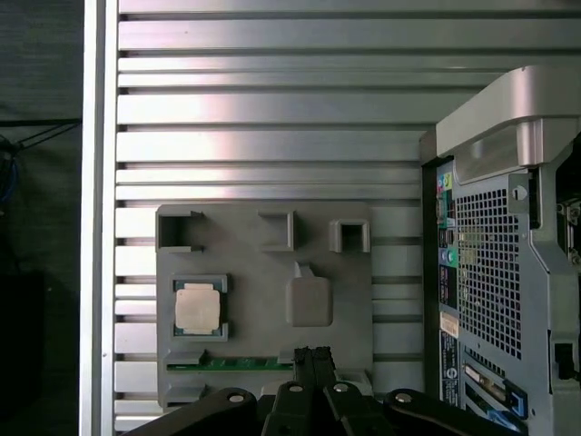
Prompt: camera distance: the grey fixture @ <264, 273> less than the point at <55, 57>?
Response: Yes.

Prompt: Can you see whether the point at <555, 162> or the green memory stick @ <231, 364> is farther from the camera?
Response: green memory stick @ <231, 364>

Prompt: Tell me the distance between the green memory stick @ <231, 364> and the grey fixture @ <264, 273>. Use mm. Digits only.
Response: 92

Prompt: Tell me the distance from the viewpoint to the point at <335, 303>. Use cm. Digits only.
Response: 36.4

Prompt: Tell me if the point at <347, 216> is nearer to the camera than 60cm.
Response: Yes.

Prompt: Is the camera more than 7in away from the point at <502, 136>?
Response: Yes.

